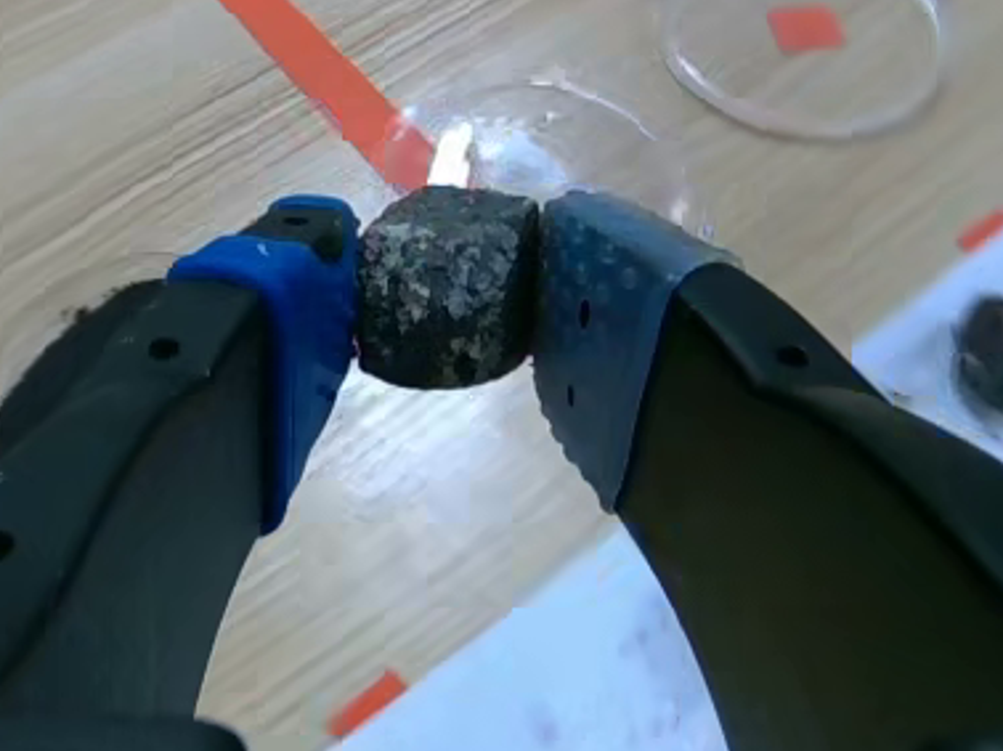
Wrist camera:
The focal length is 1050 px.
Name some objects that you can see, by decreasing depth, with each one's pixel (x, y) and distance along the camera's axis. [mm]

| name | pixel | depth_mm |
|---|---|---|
| clear petri dish | [542, 141] | 329 |
| blue plastic object | [309, 301] | 122 |

